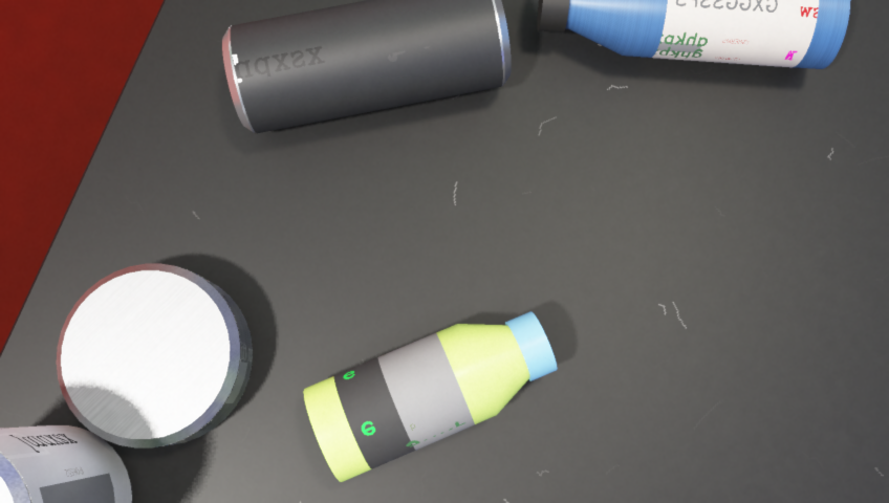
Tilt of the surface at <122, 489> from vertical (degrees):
0°
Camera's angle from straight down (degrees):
10°
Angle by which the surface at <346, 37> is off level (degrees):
1°
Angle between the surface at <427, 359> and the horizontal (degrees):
32°
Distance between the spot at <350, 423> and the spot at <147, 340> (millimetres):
103mm
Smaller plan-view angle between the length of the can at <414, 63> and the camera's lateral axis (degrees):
11°
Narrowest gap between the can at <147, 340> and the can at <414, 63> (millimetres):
74mm
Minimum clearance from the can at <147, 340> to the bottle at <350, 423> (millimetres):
31mm
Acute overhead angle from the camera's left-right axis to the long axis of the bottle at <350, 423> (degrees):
23°
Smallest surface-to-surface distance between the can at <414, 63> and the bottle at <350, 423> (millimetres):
112mm
